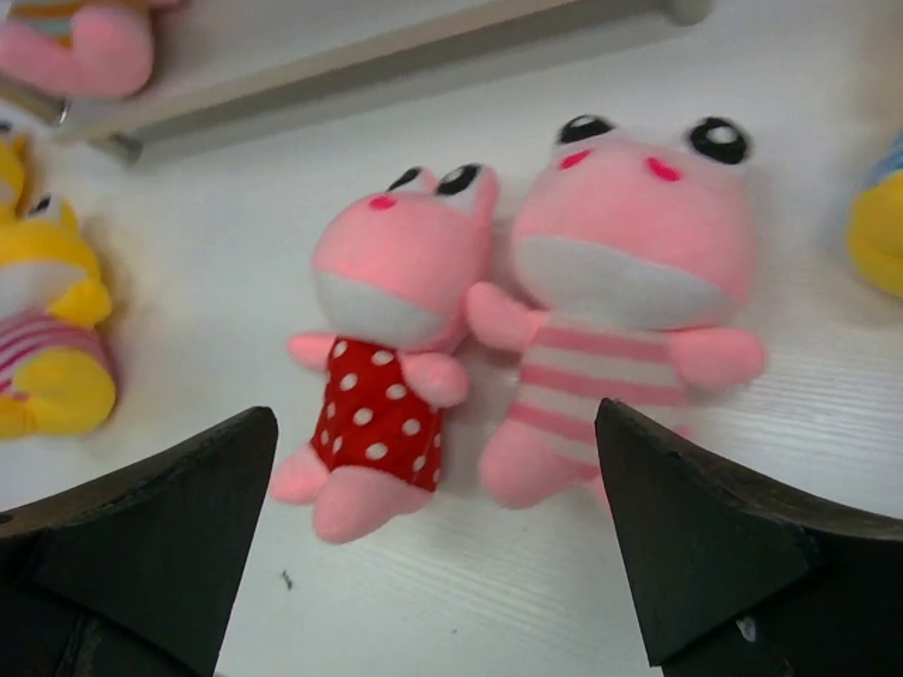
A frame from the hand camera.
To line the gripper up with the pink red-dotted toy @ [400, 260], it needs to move 1.9 centimetres left.
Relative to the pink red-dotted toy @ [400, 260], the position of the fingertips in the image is lower.
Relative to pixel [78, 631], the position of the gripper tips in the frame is higher.
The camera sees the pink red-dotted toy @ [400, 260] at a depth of 25.7 centimetres.
